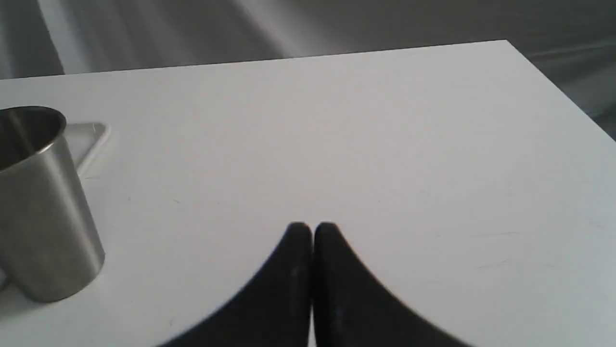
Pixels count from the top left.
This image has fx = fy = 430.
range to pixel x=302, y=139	19 inches
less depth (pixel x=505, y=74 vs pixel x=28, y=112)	Pixel x=28, y=112
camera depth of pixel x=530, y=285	12 inches
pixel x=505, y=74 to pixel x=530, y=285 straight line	15 inches
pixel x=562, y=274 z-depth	13 inches
